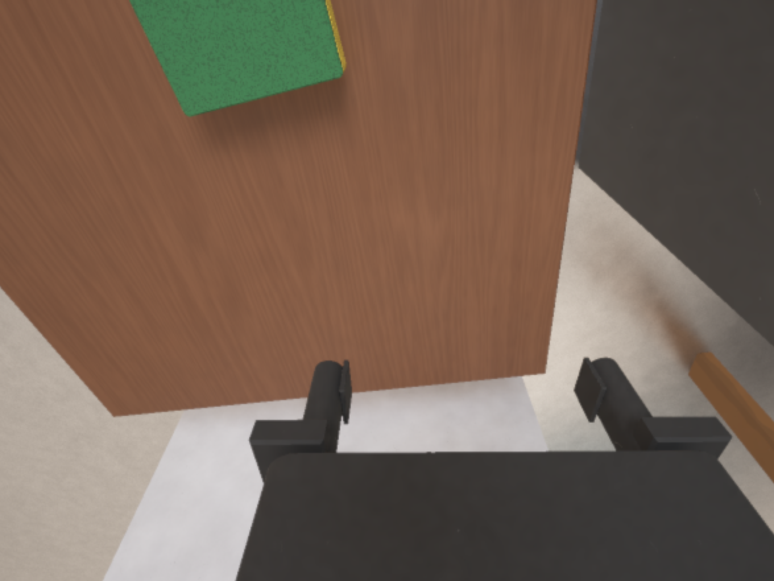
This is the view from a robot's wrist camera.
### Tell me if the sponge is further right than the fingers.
no

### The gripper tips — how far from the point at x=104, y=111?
around 342 mm

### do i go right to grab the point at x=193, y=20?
no

